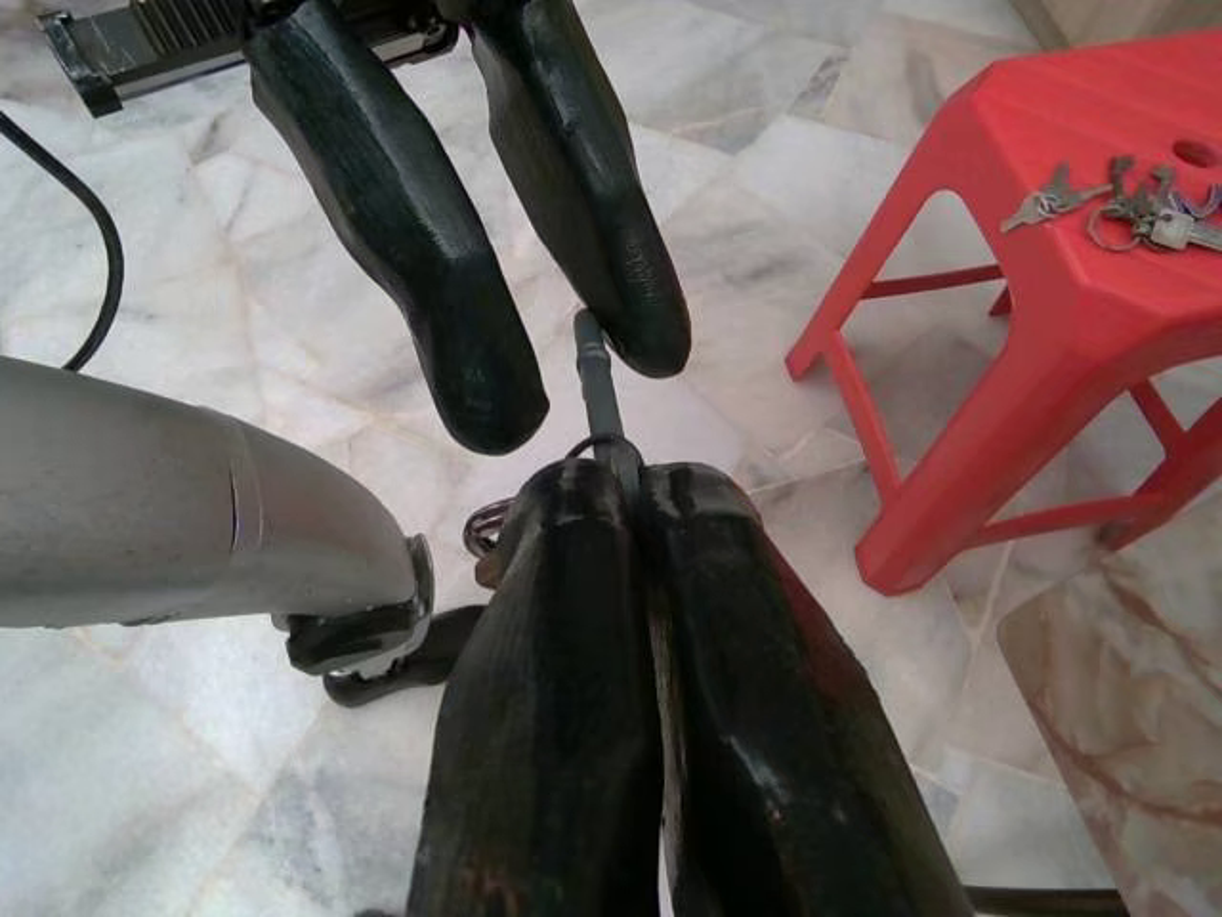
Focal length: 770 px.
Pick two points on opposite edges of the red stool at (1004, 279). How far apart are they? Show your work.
Real size ~ 44.0 cm
Opposite edges: (1004, 62), (1004, 539)
Size in the image = 539 - 62 = 477 px
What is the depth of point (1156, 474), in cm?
80.9
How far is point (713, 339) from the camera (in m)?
1.010
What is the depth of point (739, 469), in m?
0.930
